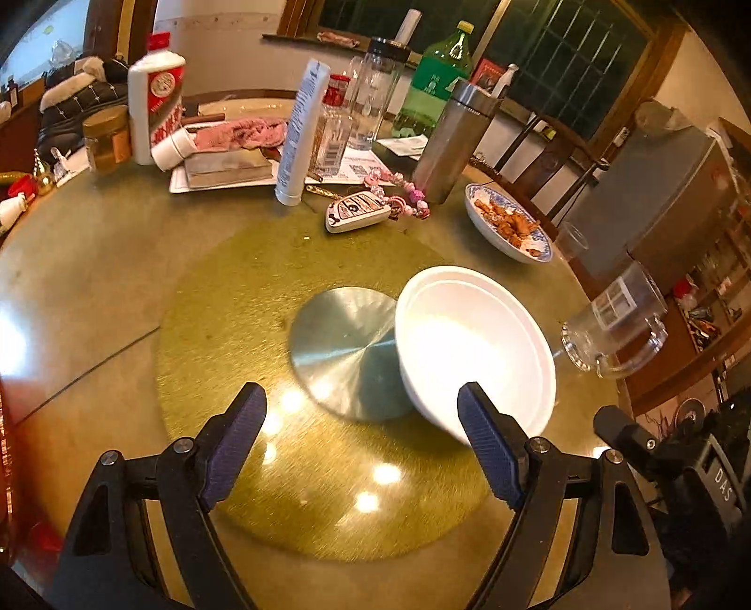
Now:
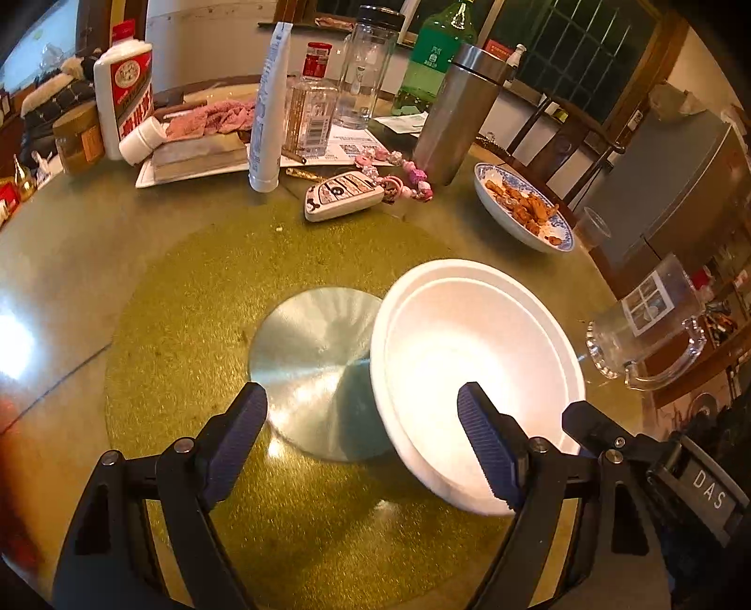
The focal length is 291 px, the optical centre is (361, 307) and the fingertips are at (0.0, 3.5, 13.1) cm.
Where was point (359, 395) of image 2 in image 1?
[378, 371]
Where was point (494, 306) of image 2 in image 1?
[484, 306]
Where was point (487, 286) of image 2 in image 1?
[479, 289]
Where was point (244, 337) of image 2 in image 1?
[284, 324]
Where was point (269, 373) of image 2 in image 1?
[307, 353]
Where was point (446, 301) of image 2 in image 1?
[444, 298]
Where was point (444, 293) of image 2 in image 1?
[443, 292]
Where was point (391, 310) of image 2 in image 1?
[404, 305]
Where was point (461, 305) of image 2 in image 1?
[458, 304]
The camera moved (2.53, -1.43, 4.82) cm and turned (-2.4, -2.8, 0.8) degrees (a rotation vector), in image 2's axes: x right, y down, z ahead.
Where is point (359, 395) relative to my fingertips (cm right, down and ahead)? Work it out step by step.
In image 1: (378, 371)
Lens distortion: small
Corrected for the turn = (378, 371) rotated by (2.4, 2.8, -0.8) degrees = (393, 358)
Shift in y = 358 - 395 = -37 px
Pixels from centre = 358 - 307 = 51 px
Depth = (focal length * move down - pixels from centre * move ahead) / shift = (291 * (-1.43) - 51 * 4.82) / (-37) = (-416.13 - 245.82) / (-37) = -661.95 / (-37) = 17.9 cm
Right of the camera = (x - centre x) * depth / focal length = (359 - 361) * 17.9 / 291 = -0.1 cm
Down from the camera = (y - centre y) * depth / focal length = (395 - 307) * 17.9 / 291 = 5.4 cm
From the fingertips = (right, down, depth) - fingertips = (-0.1, 5.4, 17.9) - (0.0, 3.5, 13.1) = (-0.1, 1.9, 4.8) cm
Between the fingers? no
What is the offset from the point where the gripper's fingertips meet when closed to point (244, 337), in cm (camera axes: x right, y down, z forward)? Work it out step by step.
In image 1: (284, 324)
Lens distortion: too large to triangulate
Depth ≈ 17.7 cm
Right of the camera ≈ -7.6 cm
Down from the camera ≈ 1.9 cm
From the fingertips = (right, down, depth) - fingertips = (-7.6, 1.9, 17.7) - (0.0, 3.5, 13.1) = (-7.6, -1.6, 4.6) cm
Between the fingers? no
